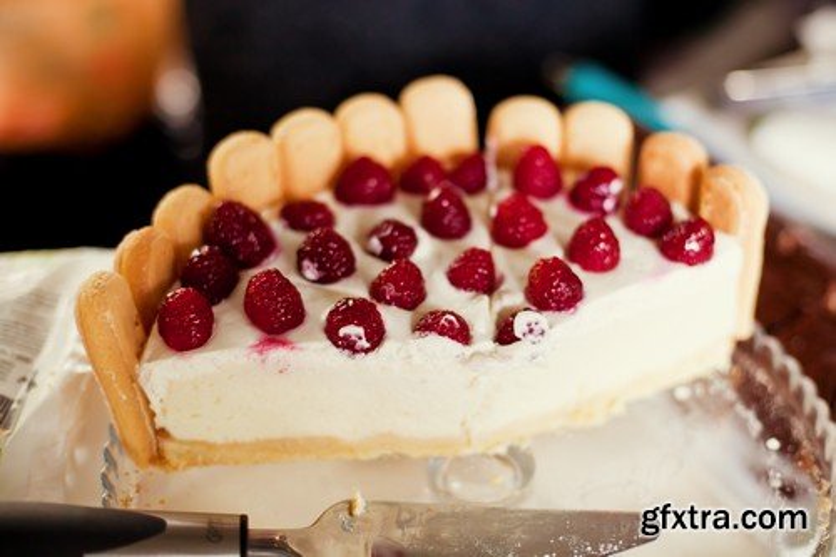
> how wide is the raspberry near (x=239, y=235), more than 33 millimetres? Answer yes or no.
No
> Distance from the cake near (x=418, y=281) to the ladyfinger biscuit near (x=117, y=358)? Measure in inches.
Roughly 4 inches in a straight line.
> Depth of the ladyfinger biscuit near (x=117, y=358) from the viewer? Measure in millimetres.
It's 525 millimetres away.
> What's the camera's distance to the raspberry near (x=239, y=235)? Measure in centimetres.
Estimated at 56 centimetres.
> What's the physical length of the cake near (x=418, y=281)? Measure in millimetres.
Looks like 240 millimetres.
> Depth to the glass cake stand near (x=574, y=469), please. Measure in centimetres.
Roughly 56 centimetres from the viewpoint.
